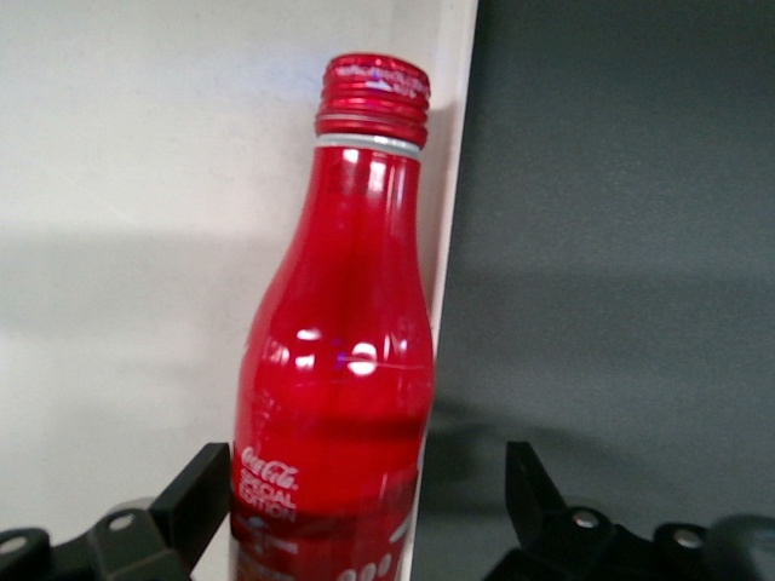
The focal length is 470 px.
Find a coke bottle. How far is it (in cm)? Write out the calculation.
Position in the image: (351, 304)
Endpoints: (256, 312), (430, 328)
Apparent span = √((430 − 256)² + (328 − 312)²) = 175 px
Real span ≈ 4.4 cm
Distance from the camera = focal length × real span / apparent span = 470 × 4.4 / 175 = 11.8 cm
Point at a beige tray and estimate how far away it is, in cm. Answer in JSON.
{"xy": [145, 182], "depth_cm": 15.6}
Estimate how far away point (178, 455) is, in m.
0.168
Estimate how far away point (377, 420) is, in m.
0.108
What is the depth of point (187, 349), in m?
0.163
